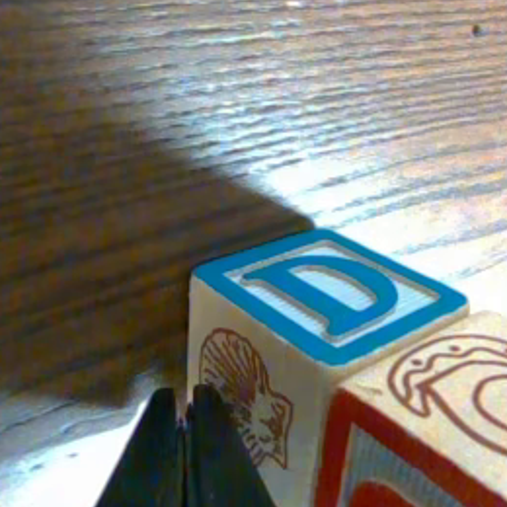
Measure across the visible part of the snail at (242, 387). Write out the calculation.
True span ≈ 2.0 cm
Edges: (208, 335), (288, 456)
Span in pixels = √((288 − 208)² + (456 − 335)²) = 145 px
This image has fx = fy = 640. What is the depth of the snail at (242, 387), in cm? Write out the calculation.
Depth = focal length × true span / span in pixels = 640 × 2.0 / 145 = 8.8 cm
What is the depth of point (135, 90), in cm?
8.3
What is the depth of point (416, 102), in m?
0.119
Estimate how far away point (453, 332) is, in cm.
8.6
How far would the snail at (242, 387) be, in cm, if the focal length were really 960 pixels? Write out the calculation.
Depth = focal length × true span / span in pixels = 960 × 2.0 / 145 = 13.2 cm
